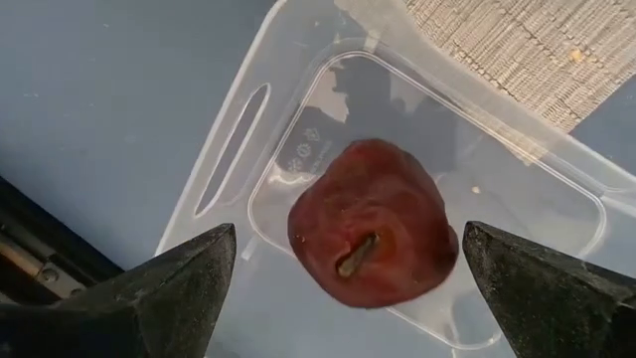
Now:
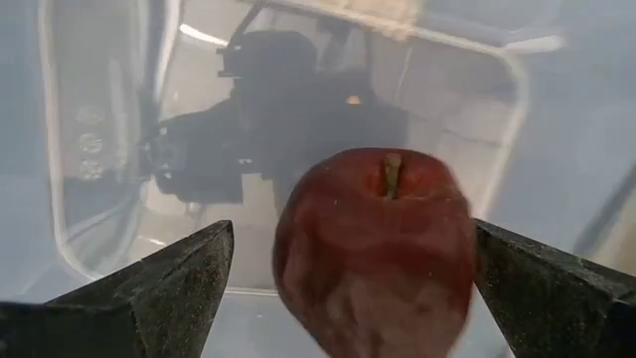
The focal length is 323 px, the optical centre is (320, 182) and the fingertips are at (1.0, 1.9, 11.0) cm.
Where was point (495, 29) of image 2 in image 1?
[598, 183]
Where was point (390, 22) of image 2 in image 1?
[523, 151]
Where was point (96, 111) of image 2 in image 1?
[316, 134]
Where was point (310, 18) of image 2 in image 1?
[473, 129]
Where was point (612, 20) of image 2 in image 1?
out of view
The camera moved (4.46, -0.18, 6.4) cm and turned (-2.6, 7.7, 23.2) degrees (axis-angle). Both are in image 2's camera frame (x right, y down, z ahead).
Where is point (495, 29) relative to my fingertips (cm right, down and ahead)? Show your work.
Match in image 1: (598, 183)
Lens distortion: small
Without the rotation = (598, 183) rotated by (2.6, -7.7, -23.2) degrees = (510, 77)
Shift in y = 77 − 29 = 48 px
Pixels from centre = 77 − 182 = -105 px
Depth = (focal length × move down − pixels from centre × move ahead) ÷ shift = (323 × (-0.18) − (-105) × 6.4) ÷ 48 = (-58.14 − (-672)) ÷ 48 = 613.86 ÷ 48 = 12.8 cm
Right of the camera = (x − centre x) × depth ÷ focal length = (495 − 320) × 12.8 ÷ 323 = 6.9 cm
Down from the camera = (y − centre y) × depth ÷ focal length = (29 − 182) × 12.8 ÷ 323 = -6.1 cm
From the fingertips = (right, down, depth) − fingertips = (6.9, -6.1, 12.8) − (1.0, 1.9, 11.0) = (5.9, -8.0, 1.8) cm
Would the fingertips close on that exact spot? no
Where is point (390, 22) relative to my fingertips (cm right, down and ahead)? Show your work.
Match in image 1: (523, 151)
Lens distortion: small
Without the rotation = (523, 151) rotated by (2.6, -7.7, -23.2) degrees = (441, 74)
Shift in y = 74 − 22 = 52 px
Pixels from centre = 74 − 182 = -108 px
Depth = (focal length × move down − pixels from centre × move ahead) ÷ shift = (323 × (-0.18) − (-108) × 6.4) ÷ 52 = (-58.14 − (-691.2)) ÷ 52 = 633.06 ÷ 52 = 12.2 cm
Right of the camera = (x − centre x) × depth ÷ focal length = (390 − 320) × 12.2 ÷ 323 = 2.6 cm
Down from the camera = (y − centre y) × depth ÷ focal length = (22 − 182) × 12.2 ÷ 323 = -6.0 cm
From the fingertips = (right, down, depth) − fingertips = (2.6, -6.0, 12.2) − (1.0, 1.9, 11.0) = (1.6, -7.9, 1.2) cm
Would the fingertips close on that exact spot? no
